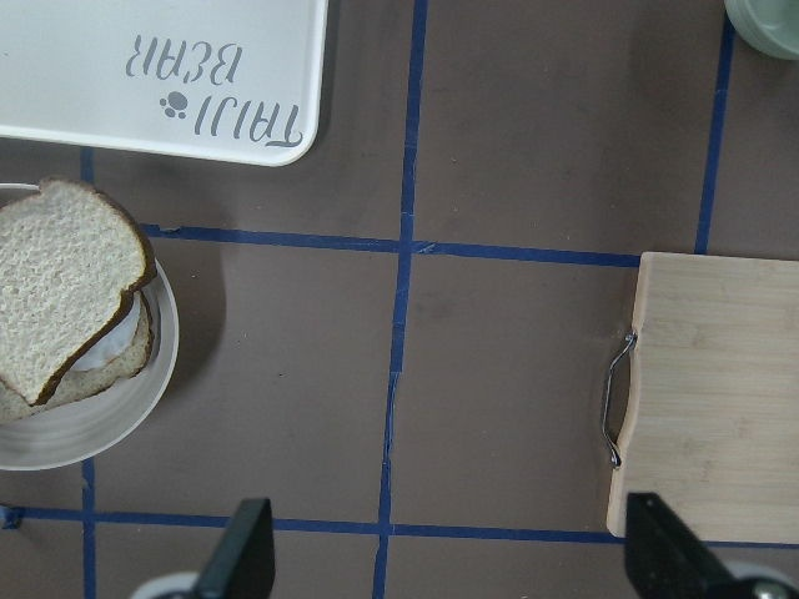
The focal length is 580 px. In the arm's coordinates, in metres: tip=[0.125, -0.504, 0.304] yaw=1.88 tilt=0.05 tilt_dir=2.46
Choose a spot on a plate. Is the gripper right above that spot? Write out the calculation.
Plate: pixel (70, 433)
Where the gripper would land: (402, 339)
Error right in the image ≈ -0.262 m
Error up in the image ≈ -0.063 m
Image right, in the arm's axes = (cos(yaw), sin(yaw)) = (cos(1.88), sin(1.88)) = (-0.304, 0.953)
Image up, in the arm's axes = (-sin(yaw), cos(yaw)) = (-0.953, -0.304)
Move = error right × image right + error up × image up = -0.262 × (-0.304, 0.953) + (-0.063) × (-0.953, -0.304) = (0.140, -0.231) m
New position = tip + move = (0.125, -0.504) + (0.140, -0.231) = (0.265, -0.735) m
Distance to move = √(0.140² + (-0.231)²) = 0.270 m
Lined up (within 0.02 m)? 0.270 ≥ 0.02, so no
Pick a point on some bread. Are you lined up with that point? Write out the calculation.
Bread: pixel (76, 256)
Where the gripper would land: (402, 339)
Error right in the image ≈ -0.206 m
Error up in the image ≈ 0.073 m
Image right, in the arm's axes = (cos(yaw), sin(yaw)) = (cos(1.88), sin(1.88)) = (-0.304, 0.953)
Image up, in the arm's axes = (-sin(yaw), cos(yaw)) = (-0.953, -0.304)
Move = error right × image right + error up × image up = -0.206 × (-0.304, 0.953) + 0.073 × (-0.953, -0.304) = (-0.007, -0.219) m
New position = tip + move = (0.125, -0.504) + (-0.007, -0.219) = (0.118, -0.723) m
Distance to move = √((-0.007)² + (-0.219)²) = 0.219 m
Lined up (within 0.02 m)? 0.219 ≥ 0.02, so no
